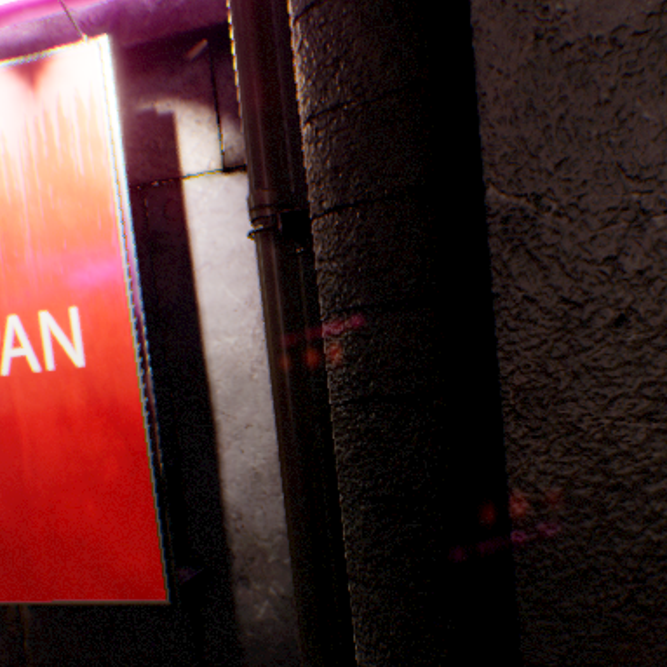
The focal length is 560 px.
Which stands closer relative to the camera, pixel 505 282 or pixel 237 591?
pixel 505 282

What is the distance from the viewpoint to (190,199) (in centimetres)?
528

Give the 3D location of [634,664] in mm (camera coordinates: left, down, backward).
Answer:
(-974, 1068, -1553)

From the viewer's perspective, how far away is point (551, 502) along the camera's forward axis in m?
1.68

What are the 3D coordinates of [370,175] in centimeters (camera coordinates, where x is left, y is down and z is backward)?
(-16, -61, -235)

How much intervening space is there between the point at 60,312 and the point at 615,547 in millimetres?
4520

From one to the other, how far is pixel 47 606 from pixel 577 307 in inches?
237

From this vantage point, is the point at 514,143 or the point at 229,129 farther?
the point at 229,129

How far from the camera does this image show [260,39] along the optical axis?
9.58ft

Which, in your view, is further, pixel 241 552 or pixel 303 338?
pixel 241 552

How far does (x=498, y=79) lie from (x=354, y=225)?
0.78 meters

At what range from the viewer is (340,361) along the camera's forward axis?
2408mm

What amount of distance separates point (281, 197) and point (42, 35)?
13.0ft

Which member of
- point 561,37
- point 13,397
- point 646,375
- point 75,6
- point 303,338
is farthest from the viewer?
point 75,6

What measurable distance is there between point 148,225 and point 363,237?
11.7 ft

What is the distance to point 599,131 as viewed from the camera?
5.62 feet

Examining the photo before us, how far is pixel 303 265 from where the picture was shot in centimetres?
335

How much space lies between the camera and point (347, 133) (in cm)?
240

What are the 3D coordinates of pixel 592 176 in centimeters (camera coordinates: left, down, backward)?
(-80, -47, -171)

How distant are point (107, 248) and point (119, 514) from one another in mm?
2113

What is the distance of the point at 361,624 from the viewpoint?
2328 millimetres

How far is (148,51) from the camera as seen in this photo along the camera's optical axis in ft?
17.6

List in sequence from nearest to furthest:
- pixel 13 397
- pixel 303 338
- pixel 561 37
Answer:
pixel 561 37
pixel 303 338
pixel 13 397
